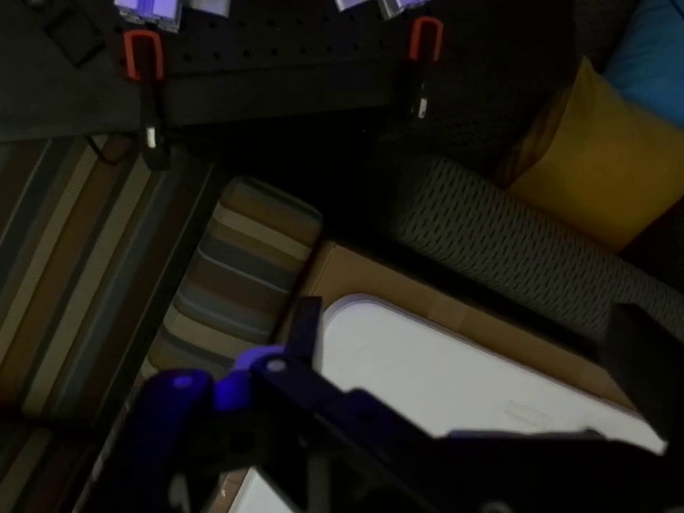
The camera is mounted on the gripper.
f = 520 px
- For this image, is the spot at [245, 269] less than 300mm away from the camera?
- No.
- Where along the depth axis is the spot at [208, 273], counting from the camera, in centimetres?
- 61.4cm.
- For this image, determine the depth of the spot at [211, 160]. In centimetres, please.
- 78.1cm.
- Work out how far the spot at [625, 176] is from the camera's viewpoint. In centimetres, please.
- 76.0cm.
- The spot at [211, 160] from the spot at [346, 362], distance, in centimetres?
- 37.4cm.
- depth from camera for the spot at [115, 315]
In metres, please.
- 0.773m.
